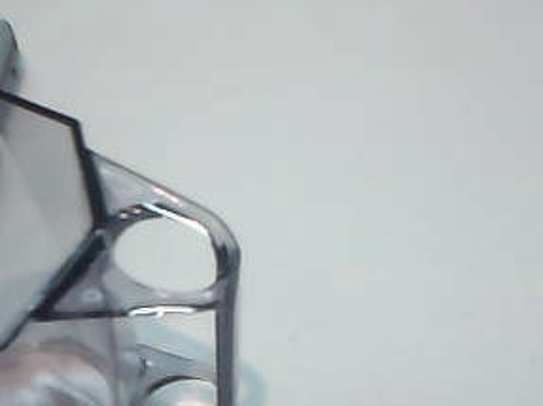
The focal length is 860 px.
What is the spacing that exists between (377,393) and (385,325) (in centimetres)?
2.3

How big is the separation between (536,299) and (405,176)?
0.197 feet

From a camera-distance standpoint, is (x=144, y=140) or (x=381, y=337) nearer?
(x=381, y=337)

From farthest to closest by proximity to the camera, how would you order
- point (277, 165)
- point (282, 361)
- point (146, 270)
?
point (277, 165) → point (146, 270) → point (282, 361)

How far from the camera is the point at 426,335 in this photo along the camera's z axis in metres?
0.268

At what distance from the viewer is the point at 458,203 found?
11.73 inches

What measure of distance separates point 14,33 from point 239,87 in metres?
0.093

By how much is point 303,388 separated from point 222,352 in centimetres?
2.6

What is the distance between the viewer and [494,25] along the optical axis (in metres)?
0.351

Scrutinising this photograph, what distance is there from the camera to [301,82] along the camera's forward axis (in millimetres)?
336

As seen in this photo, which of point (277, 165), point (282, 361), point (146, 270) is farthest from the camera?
point (277, 165)

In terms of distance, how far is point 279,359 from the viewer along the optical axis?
0.866 ft

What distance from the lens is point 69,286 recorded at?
16.0cm

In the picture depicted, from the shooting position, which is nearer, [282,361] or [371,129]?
[282,361]

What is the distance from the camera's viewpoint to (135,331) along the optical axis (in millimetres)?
271

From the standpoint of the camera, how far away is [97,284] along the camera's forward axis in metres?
0.165

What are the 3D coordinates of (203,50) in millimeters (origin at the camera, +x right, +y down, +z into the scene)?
(-28, -63, 350)

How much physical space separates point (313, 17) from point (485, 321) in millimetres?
152

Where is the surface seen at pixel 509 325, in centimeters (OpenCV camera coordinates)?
(7.1, 3.7, 26.9)

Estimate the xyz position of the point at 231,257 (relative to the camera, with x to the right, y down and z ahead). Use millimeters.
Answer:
(-13, 18, 282)

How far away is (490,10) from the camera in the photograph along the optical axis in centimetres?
35.7

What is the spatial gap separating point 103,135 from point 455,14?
15.2 cm
